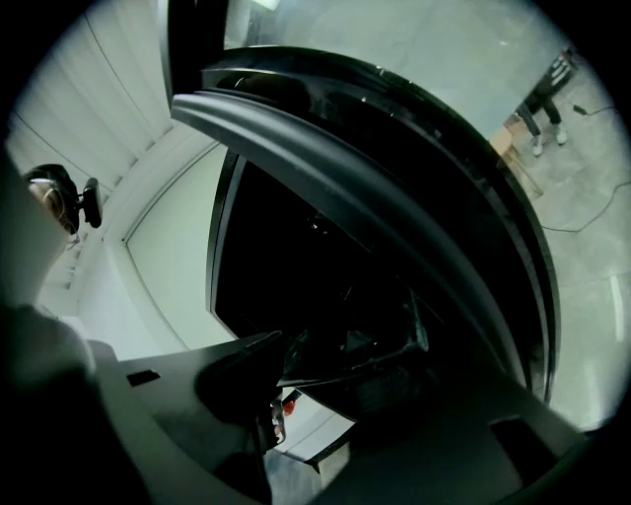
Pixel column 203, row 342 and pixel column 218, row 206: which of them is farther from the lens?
pixel column 203, row 342
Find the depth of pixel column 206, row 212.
100.2 centimetres
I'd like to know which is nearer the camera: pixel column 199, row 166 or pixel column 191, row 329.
pixel column 191, row 329
